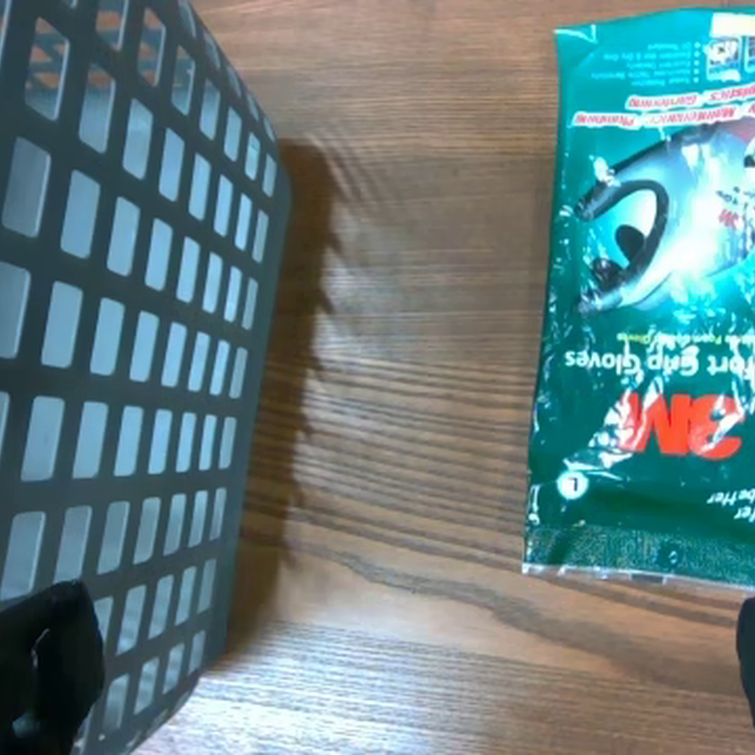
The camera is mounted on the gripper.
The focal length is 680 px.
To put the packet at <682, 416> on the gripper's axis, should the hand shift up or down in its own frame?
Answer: down
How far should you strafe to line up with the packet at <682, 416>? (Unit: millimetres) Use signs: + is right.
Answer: 123
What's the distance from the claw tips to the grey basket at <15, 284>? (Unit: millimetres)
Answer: 165
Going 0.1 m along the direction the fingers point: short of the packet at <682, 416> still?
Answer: yes
